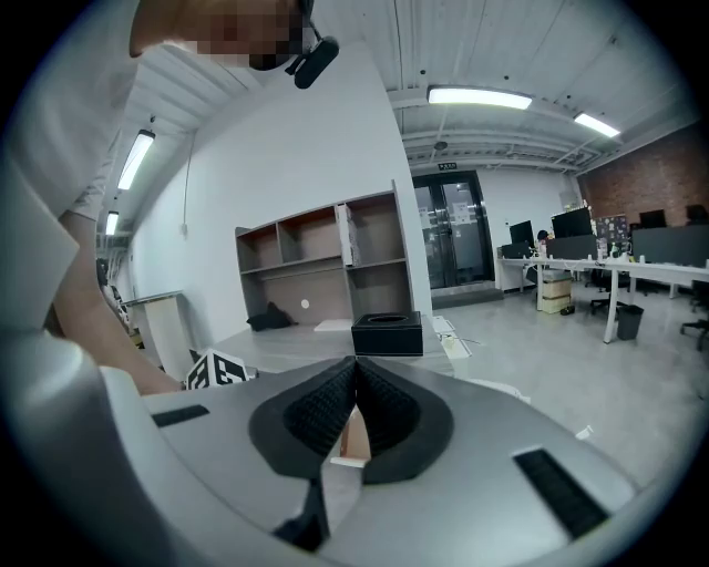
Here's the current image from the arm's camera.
Of pixel <270, 150> and pixel <411, 127>, the more remote from the camera is pixel <411, 127>.
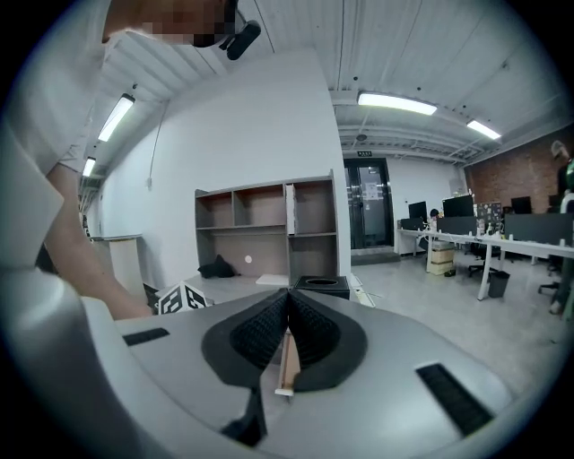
Of pixel <169, 258> and pixel <378, 185>, the more remote from the camera is pixel <378, 185>.
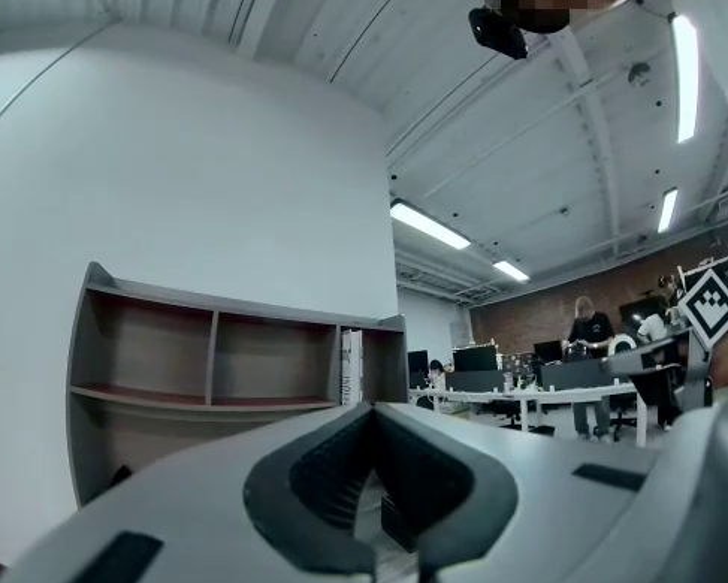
Of pixel <435, 127> and pixel <494, 365>, the more remote from the camera is pixel <494, 365>.
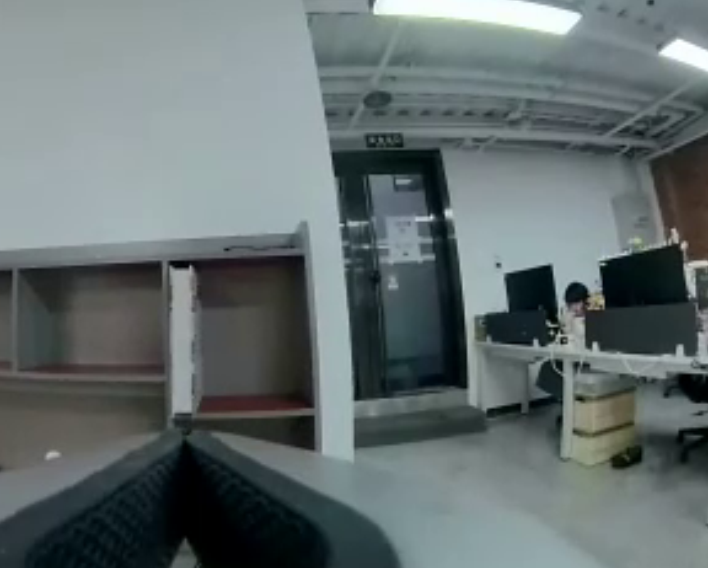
Of pixel <57, 433> and pixel <397, 426>, the more remote from the camera is pixel <397, 426>.
